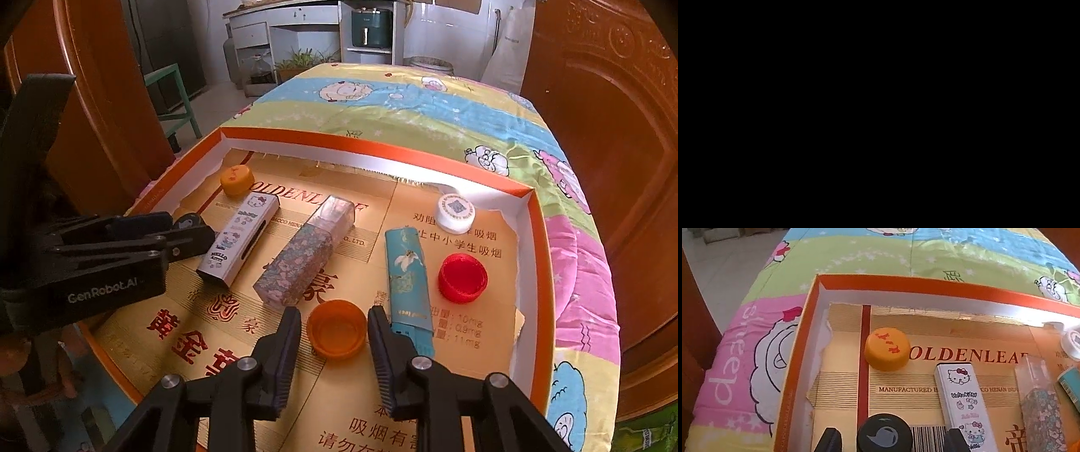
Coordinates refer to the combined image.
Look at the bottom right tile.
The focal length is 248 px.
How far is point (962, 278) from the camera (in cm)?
24.2
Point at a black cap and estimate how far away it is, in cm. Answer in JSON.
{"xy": [885, 447], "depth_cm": 12.0}
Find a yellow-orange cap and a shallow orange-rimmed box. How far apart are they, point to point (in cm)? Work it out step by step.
Yellow-orange cap: pixel (887, 349), depth ≈ 15.7 cm
Shallow orange-rimmed box: pixel (795, 352), depth ≈ 12.6 cm
Difference in the image plane ≈ 4.9 cm
Depth difference = 15.7 − 12.6 = 3.1 cm
Straight-line distance = √(difference in the image plane² + depth difference²) = √(4.9² + 3.1²) = 5.8 cm
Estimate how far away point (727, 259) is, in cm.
115.1
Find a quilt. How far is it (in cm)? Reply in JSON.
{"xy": [919, 248], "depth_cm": 27.4}
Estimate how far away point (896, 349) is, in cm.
15.7
